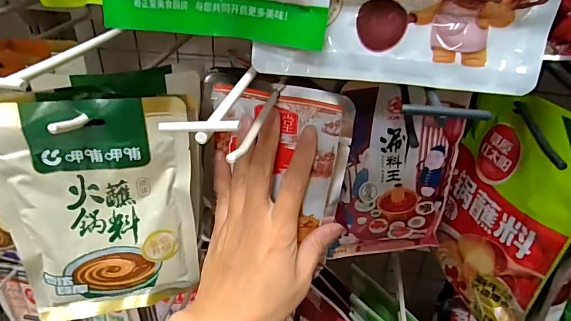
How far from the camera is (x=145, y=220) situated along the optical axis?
290 mm

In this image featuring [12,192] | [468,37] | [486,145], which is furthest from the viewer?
[486,145]

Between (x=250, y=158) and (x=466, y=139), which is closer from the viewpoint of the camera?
(x=250, y=158)

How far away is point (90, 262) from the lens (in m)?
0.289

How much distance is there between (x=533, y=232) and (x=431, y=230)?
0.327 feet

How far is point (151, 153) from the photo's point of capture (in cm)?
26.8

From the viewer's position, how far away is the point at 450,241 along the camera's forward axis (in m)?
0.372

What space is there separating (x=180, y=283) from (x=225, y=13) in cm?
22.4

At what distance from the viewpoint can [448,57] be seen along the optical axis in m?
0.212

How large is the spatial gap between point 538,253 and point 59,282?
1.174ft

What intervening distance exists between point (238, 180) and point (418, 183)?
169 millimetres

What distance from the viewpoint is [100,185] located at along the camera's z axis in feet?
0.887

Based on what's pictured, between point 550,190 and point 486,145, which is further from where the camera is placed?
point 486,145

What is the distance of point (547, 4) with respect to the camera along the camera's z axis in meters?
0.192

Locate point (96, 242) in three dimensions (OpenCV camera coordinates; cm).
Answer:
(-14.0, 6.1, 28.4)

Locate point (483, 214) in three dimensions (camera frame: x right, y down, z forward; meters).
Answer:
(0.168, 0.046, 0.328)

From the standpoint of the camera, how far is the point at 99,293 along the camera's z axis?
0.306 metres

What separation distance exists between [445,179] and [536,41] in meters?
0.181

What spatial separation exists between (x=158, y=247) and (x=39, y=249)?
0.083 meters

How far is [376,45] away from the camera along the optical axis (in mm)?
220

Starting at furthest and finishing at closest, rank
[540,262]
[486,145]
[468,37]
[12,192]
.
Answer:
[486,145] → [540,262] → [12,192] → [468,37]

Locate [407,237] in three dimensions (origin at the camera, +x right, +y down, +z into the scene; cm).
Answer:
(11.9, 7.5, 37.5)

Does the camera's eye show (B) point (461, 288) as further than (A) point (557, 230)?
Yes
